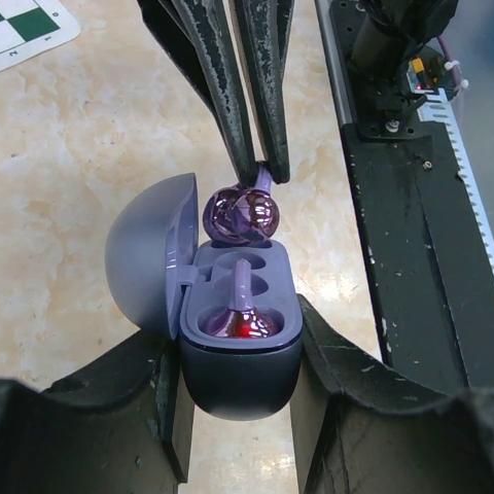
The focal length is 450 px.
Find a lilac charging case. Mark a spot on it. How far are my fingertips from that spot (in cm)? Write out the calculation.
Where the fingertips would meet: pixel (240, 304), depth ≈ 14.9 cm
Lilac charging case: pixel (168, 275), depth ≈ 9.0 cm
Ahead = object depth - fingertip depth = 9.0 - 14.9 = -5.9 cm
Right of the fingertips ≈ -1.5 cm
Down from the fingertips ≈ -1.4 cm
Straight-line distance = √(ahead² + right² + down²) = √((-5.9)² + (-1.5)² + (-1.4)²) = 6.2 cm
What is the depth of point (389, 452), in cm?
4.6
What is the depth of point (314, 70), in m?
0.479
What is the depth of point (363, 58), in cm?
45.2
